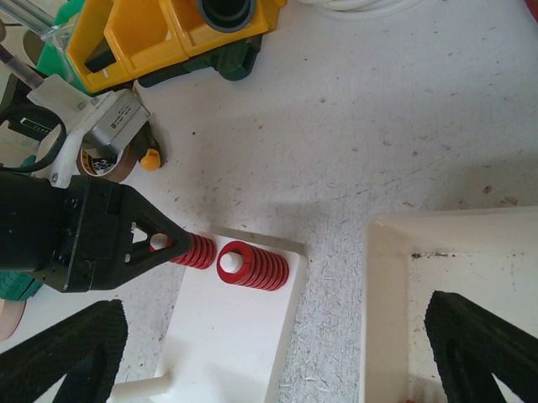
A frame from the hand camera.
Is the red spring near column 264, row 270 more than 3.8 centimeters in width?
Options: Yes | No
No
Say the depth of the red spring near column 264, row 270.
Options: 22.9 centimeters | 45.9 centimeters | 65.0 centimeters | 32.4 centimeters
22.9 centimeters
